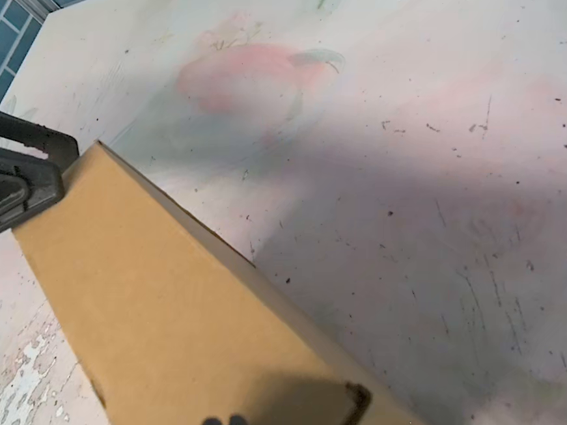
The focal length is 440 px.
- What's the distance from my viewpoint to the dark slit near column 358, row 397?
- Somewhere near 10.9 cm.
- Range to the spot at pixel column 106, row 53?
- Its depth is about 52.8 cm.
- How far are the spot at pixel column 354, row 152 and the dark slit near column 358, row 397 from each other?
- 22.3 cm or so.
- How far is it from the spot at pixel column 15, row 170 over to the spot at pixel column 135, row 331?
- That's roughly 8.3 cm.
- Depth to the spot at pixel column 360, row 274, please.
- Roughly 27.8 cm.
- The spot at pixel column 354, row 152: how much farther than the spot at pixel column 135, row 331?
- By about 18.4 cm.
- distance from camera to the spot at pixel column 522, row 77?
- That's 28.9 cm.
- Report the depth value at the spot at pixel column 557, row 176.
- Approximately 25.8 cm.
